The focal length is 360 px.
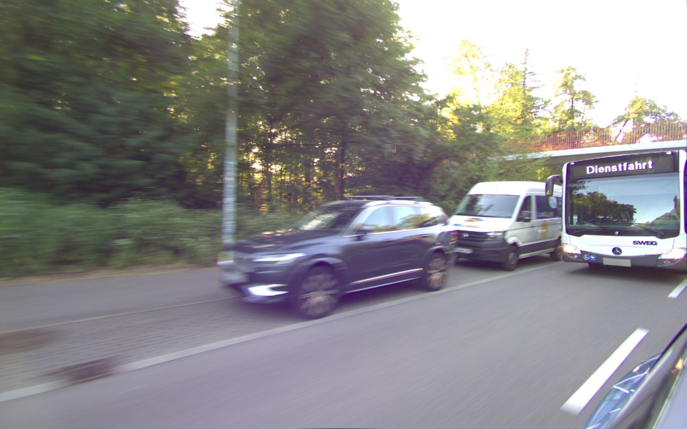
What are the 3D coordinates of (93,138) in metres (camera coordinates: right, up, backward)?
(-5.83, 1.65, -8.43)

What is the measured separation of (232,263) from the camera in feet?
17.8

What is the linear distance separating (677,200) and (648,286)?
9.20 feet

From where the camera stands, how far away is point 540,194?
36.3 ft

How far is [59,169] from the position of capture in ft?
24.2

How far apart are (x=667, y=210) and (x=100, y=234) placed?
42.6 feet

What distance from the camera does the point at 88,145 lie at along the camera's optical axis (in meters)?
8.27

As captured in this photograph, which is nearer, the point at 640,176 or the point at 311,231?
the point at 311,231

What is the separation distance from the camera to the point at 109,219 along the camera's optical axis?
776cm

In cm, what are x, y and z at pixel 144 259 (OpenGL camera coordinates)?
(-439, -106, -802)

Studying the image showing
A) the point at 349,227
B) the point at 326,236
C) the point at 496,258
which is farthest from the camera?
the point at 496,258

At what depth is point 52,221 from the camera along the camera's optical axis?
694 centimetres

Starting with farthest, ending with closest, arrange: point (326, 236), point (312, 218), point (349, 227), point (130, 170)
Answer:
point (130, 170) > point (312, 218) > point (349, 227) > point (326, 236)

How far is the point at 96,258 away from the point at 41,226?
1209mm

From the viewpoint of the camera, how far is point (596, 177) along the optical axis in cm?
914

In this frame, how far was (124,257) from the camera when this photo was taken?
24.6 feet

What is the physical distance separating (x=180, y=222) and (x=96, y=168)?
2.04 meters

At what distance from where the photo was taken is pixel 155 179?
9.42 meters

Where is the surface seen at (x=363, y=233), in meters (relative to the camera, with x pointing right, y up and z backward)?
(0.40, -0.36, -5.71)

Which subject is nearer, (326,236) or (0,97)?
(326,236)

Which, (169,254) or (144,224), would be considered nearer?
(144,224)

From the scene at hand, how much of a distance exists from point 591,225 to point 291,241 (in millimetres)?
8166

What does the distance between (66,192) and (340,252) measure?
6.97 meters
